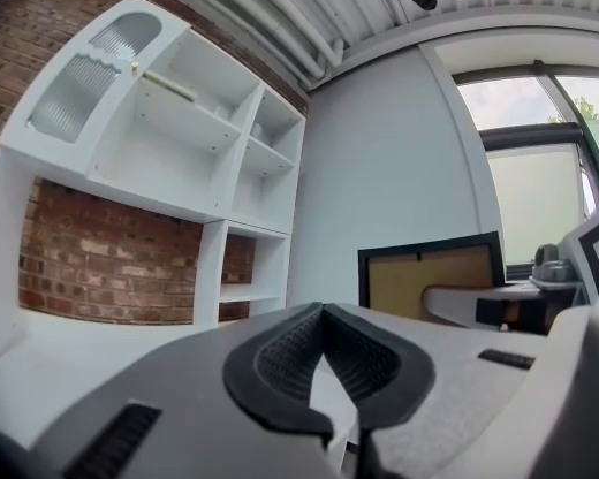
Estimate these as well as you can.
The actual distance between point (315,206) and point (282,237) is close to 17.8 in.
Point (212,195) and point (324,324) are 26.1 in apart.
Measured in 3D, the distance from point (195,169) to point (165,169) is 4.9 in.
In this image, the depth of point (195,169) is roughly 26.0 in.
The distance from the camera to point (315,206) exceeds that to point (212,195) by 18.4 in.
